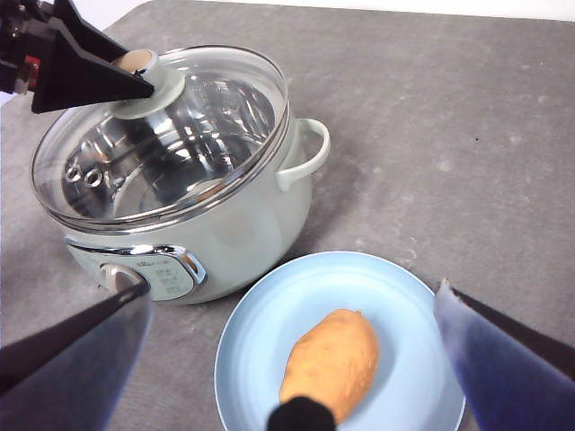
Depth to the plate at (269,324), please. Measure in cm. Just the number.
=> 37.5
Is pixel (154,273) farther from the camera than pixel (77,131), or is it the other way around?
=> pixel (77,131)
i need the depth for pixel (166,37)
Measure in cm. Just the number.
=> 80.6
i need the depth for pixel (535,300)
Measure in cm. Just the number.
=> 35.2
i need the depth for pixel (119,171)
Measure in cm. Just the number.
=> 43.5
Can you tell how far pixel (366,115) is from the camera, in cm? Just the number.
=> 54.8
